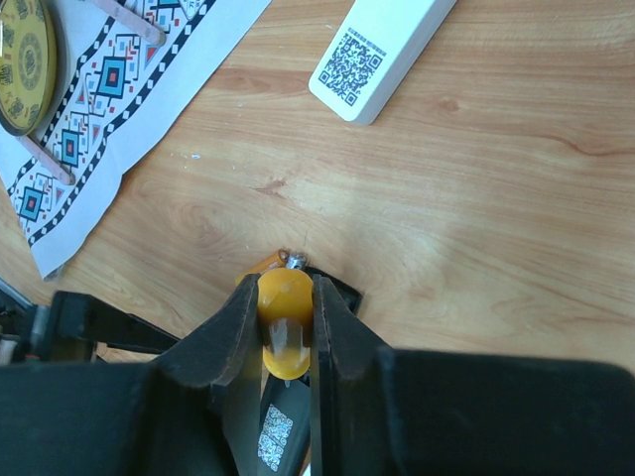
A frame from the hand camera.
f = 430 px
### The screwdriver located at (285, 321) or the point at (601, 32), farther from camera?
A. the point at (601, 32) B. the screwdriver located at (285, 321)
A.

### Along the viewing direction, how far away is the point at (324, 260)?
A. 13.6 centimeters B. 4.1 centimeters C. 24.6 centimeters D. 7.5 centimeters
C.

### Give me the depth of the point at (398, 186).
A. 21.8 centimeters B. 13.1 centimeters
A.

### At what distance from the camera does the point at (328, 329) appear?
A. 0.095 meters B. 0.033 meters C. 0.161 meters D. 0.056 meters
A.

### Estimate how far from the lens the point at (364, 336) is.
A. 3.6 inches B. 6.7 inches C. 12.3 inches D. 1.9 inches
A.

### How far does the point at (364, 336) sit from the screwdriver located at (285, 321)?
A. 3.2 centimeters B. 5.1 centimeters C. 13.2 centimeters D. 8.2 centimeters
A.

